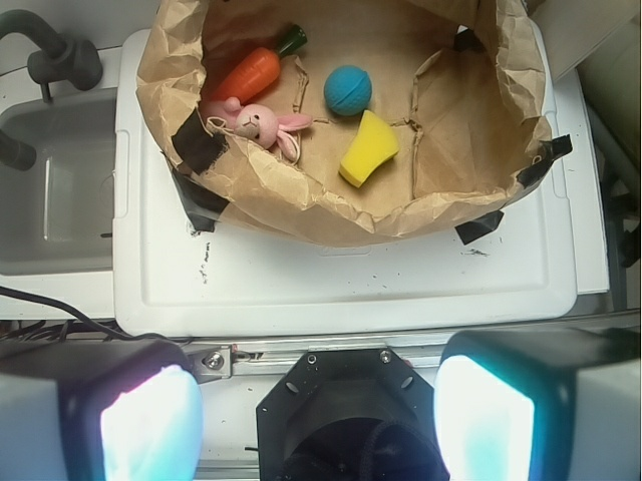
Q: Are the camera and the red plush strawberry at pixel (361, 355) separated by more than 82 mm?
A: Not in this picture.
